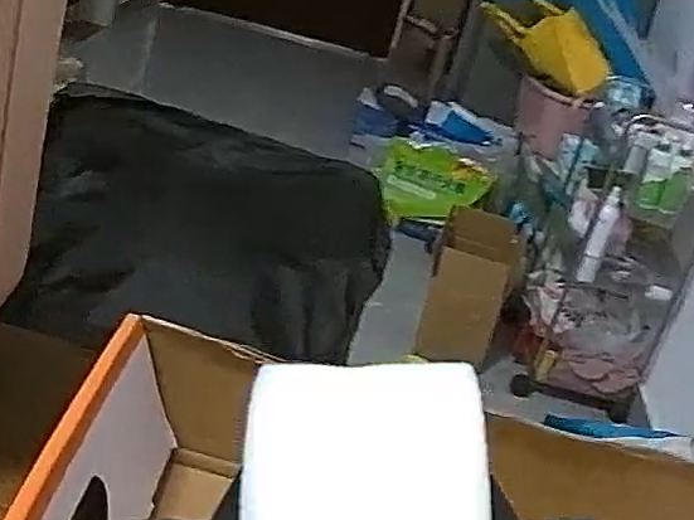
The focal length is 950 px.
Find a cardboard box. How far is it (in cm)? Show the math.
Location: (481, 258)
Edges: (431, 279), (507, 296)
Apparent size = √((507 − 431)² + (296 − 279)²) = 78 px
Physical size ≈ 17.2 cm
Depth = focal length × physical size ÷ apparent size = 950 × 17.2 ÷ 78 = 209.5 cm
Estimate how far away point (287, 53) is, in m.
4.399
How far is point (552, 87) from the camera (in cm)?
254.5
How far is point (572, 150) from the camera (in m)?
2.286
